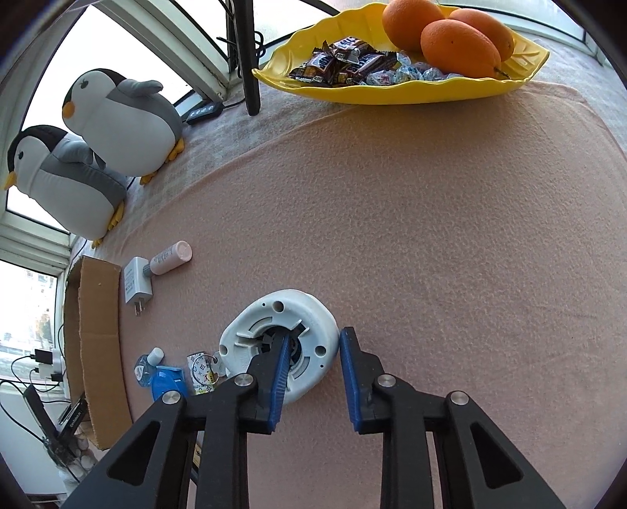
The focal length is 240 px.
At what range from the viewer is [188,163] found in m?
0.253

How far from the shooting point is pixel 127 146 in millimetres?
215

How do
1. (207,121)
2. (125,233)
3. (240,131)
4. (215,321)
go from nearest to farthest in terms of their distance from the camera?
1. (215,321)
2. (240,131)
3. (207,121)
4. (125,233)

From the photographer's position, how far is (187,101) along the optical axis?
0.279 m

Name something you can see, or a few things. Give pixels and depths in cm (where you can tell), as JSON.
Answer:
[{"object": "black tripod leg", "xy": [248, 54]}, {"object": "white charger plug", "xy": [137, 282], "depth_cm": 20.9}, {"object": "pink tube", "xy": [170, 258], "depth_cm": 19.4}, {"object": "small bottle", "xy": [146, 364], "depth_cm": 19.0}, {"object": "small patterned canister", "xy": [201, 371], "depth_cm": 16.7}, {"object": "yellow tray", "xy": [399, 89], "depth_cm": 11.2}]

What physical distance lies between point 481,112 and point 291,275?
213 millimetres

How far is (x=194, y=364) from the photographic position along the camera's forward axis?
0.170 meters

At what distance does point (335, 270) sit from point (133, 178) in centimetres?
42.3

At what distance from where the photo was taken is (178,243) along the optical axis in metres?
0.195

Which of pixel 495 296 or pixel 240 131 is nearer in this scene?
pixel 495 296

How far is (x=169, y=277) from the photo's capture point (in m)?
0.216

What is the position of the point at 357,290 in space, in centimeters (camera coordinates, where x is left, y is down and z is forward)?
(-2.6, 1.1, 14.8)

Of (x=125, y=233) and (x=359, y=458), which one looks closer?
(x=359, y=458)

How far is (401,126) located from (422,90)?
4.8cm

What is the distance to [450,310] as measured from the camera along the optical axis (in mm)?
125

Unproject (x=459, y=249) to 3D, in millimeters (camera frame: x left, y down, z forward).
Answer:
(-89, -14, 129)

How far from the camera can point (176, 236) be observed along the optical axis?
8.82 inches

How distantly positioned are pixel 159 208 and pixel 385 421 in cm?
32.0
